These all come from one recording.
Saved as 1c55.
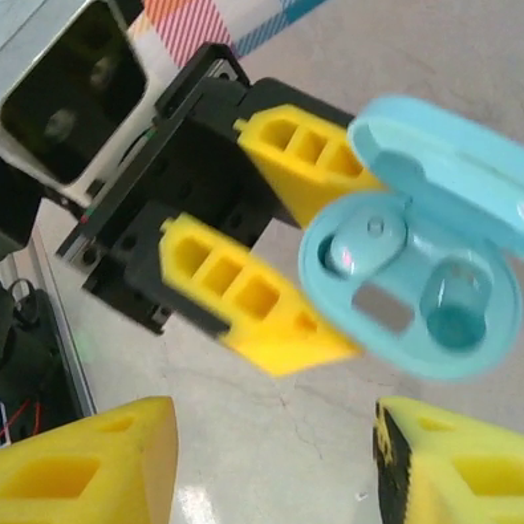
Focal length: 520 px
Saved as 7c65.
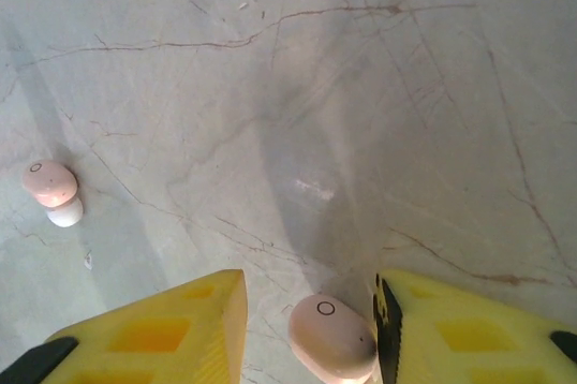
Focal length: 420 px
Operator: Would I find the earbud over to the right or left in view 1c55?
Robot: right
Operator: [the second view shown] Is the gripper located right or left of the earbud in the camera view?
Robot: right
